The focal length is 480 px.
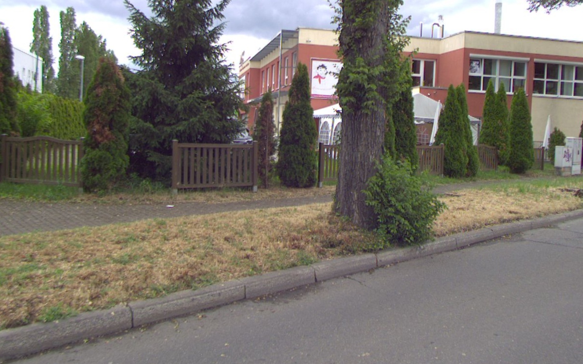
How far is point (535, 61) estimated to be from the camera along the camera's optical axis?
89.2ft

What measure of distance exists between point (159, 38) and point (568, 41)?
25.5m

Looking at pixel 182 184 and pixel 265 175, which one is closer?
pixel 182 184

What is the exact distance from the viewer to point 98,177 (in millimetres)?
9198

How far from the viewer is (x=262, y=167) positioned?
11706 millimetres

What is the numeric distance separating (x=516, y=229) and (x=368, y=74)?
173 inches

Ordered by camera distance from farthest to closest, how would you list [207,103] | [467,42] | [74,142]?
[467,42]
[207,103]
[74,142]

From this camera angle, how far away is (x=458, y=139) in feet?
52.6

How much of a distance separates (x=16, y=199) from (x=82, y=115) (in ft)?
6.24

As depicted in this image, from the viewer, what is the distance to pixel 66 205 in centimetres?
845

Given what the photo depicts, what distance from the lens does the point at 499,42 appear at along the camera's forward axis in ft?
87.2

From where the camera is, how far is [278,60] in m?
32.2

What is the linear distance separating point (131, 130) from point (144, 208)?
113 inches

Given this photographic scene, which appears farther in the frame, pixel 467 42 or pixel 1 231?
pixel 467 42

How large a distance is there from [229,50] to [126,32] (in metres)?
2.52

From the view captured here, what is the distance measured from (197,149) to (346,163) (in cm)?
600

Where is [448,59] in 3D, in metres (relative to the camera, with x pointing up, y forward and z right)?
(6.84, 27.84, 9.12)

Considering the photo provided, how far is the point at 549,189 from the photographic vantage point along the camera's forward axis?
12.1 meters

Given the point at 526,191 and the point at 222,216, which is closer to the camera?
the point at 222,216

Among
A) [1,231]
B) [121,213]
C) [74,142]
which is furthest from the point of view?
[74,142]

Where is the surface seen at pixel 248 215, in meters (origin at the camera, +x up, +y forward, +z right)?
(-0.47, 7.22, -0.64)

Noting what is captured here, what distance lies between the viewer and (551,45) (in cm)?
2732

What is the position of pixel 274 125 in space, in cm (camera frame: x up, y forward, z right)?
(132, 1157, -41)
